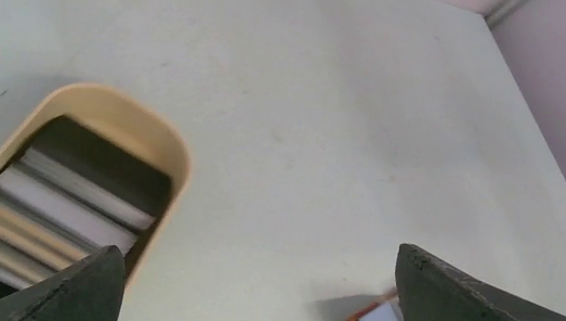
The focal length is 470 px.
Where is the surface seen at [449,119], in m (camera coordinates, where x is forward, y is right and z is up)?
(0.604, 0.210, 0.050)

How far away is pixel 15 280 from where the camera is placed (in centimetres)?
23.7

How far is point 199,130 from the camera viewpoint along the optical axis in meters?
0.386

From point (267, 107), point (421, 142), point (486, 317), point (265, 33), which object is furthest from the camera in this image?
point (421, 142)

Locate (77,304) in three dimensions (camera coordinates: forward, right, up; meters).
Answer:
(0.107, -0.049, -0.034)

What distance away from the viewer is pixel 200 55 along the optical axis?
0.427m

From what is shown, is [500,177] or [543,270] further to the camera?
[500,177]

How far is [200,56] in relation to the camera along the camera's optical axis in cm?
42.7

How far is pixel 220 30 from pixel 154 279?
0.256 m

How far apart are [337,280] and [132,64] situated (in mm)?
245

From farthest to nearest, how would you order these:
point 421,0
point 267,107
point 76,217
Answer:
point 421,0, point 267,107, point 76,217

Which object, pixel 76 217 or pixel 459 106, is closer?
pixel 76 217

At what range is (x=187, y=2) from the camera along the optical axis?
1.481 feet

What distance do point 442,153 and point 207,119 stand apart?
30.1 cm

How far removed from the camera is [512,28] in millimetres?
834

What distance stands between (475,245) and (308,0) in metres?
0.336

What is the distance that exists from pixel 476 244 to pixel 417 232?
9.0 centimetres

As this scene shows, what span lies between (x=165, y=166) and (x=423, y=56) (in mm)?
439

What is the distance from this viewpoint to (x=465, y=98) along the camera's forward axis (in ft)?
2.142

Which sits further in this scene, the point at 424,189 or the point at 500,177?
the point at 500,177

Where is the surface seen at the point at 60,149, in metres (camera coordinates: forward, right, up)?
(0.285, -0.139, 0.007)

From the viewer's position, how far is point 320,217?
0.410 m

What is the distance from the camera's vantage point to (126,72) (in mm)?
375
